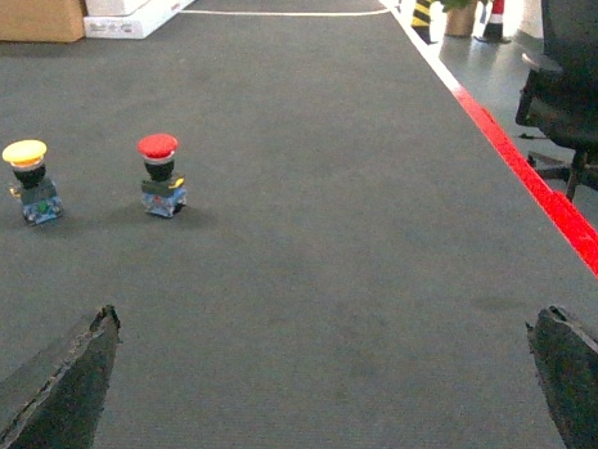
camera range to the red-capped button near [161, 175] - 19.9 inches
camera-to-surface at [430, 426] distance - 13.3 inches
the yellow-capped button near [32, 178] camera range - 19.0 inches
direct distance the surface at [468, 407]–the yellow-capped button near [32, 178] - 16.7 inches
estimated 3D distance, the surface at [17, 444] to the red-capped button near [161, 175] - 17.9 inches
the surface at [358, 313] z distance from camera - 16.6 inches
